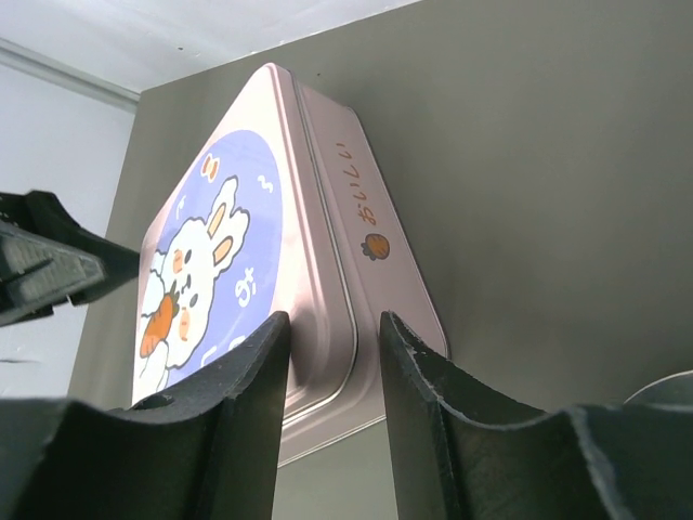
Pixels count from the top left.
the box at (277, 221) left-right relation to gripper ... left
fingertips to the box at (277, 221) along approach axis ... 0.042m
